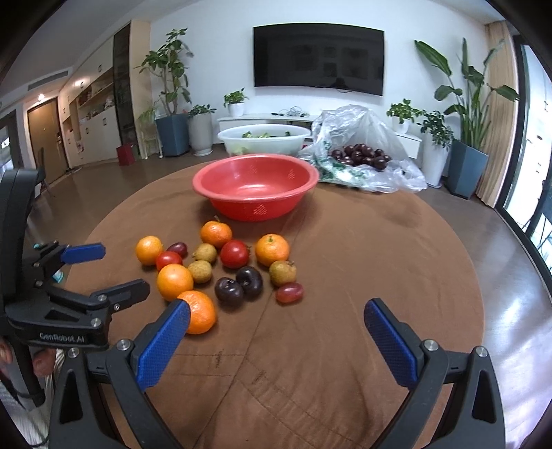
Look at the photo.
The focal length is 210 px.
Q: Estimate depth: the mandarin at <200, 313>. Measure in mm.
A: 158 mm, roughly.
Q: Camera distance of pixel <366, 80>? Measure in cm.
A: Looks like 151.1 cm.
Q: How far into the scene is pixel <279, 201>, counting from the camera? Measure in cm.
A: Depth: 27.0 cm.
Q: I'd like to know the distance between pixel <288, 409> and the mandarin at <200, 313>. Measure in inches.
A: ~4.1 in
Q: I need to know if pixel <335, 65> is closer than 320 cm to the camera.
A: yes
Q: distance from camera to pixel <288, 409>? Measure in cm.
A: Estimated at 11.9 cm.
